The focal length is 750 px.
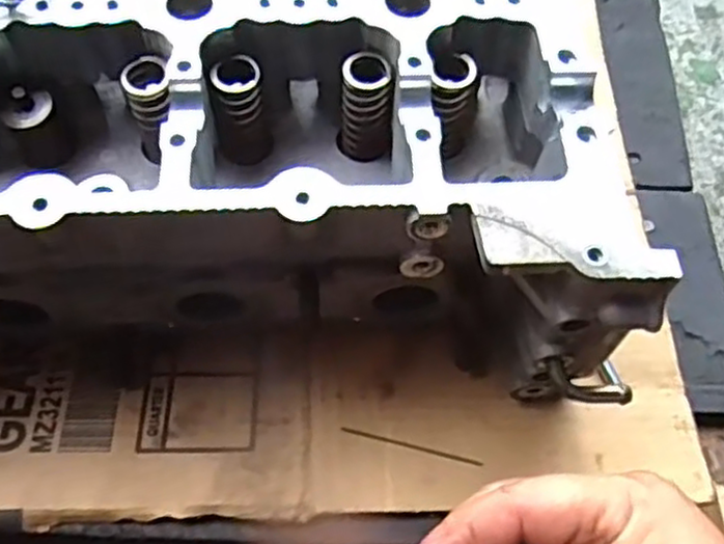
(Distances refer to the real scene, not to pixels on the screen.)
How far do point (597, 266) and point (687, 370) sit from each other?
0.17 metres

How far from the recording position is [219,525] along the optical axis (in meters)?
0.35

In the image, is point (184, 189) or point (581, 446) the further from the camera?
point (581, 446)

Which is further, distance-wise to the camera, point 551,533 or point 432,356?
point 432,356

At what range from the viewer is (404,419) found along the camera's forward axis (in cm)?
37.6

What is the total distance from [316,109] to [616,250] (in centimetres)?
17.7

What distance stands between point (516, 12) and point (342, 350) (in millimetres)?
186

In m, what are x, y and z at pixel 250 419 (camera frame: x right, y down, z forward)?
(-0.056, 0.074, 0.374)

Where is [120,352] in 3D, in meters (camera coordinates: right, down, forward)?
(-0.125, 0.042, 0.387)

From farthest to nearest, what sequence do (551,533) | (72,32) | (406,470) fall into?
(406,470) → (72,32) → (551,533)

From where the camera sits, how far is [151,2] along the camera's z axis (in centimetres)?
32.7

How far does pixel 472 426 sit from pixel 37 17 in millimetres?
276

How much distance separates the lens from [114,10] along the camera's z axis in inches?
12.80

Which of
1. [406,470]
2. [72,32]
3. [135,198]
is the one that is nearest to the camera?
[135,198]

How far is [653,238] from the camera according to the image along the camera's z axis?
1.462 feet

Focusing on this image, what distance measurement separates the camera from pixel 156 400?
37.8cm

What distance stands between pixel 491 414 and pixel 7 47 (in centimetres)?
28.2

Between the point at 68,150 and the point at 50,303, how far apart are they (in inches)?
3.06

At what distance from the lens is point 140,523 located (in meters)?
0.35

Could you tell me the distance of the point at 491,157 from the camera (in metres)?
0.37

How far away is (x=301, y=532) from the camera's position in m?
0.35

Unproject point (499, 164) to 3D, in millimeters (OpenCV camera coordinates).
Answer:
(68, -53, 368)

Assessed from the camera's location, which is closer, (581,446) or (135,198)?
(135,198)
